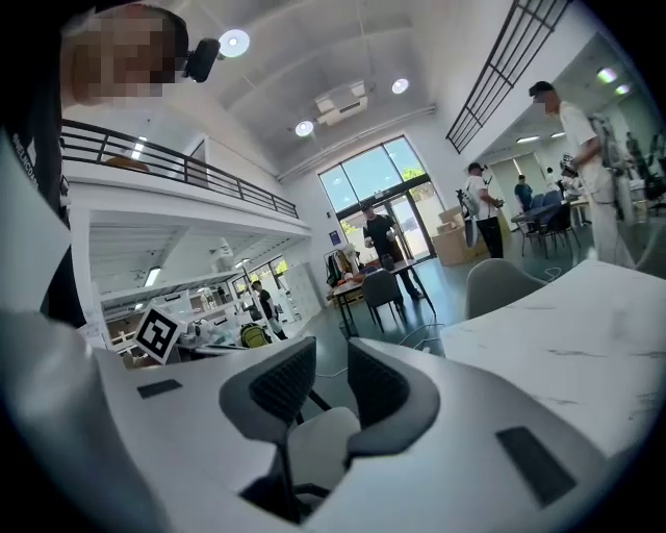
Prompt: Which is closer to where the photo was taken from, point [430, 296] or point [313, 299]?
Response: Point [430, 296].

Prompt: what is distance of point [388, 207] to the camera
Measure in metres.
Response: Approx. 4.65 m.

Prompt: Of point [339, 302] and point [305, 331], which sits deeper in the scene?
Response: Point [305, 331].

Prompt: What's the depth of point [210, 282] in this frame (metres)?
Response: Approx. 1.91 m.

Prompt: How far off is point [456, 231] from whoever took this picture (metres)?
Response: Approx. 2.81 m.

Prompt: how far is it point [313, 299] to point [388, 207]
Measure in metres.
Response: Approx. 3.80 m.

Prompt: Q: distance between point [430, 296] and point [305, 331] (metres)?
Response: Approx. 2.59 m.

